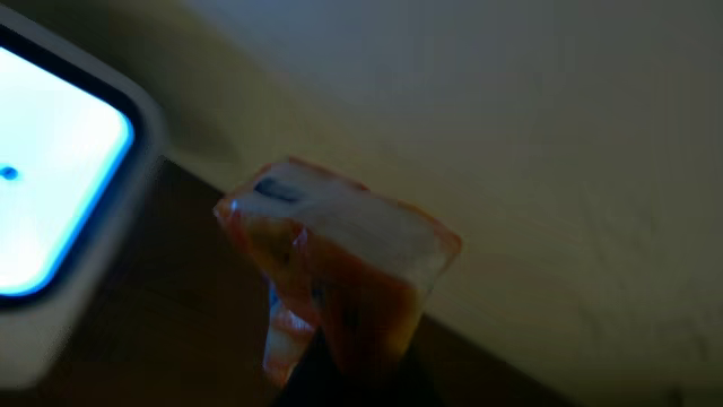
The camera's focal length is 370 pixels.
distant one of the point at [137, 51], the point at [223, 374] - The point at [223, 374].
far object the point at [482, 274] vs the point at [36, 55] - The point at [482, 274].
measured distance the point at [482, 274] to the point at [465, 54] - 17.8 centimetres.
